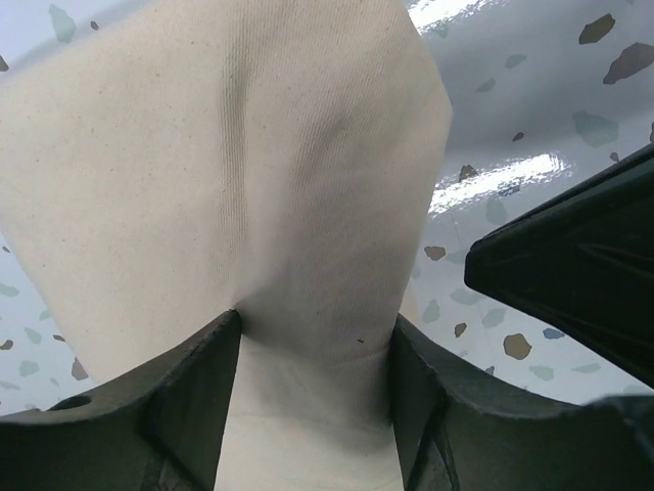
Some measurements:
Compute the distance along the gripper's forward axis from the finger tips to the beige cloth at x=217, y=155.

around 2.3 centimetres

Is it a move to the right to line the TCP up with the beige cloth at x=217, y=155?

no

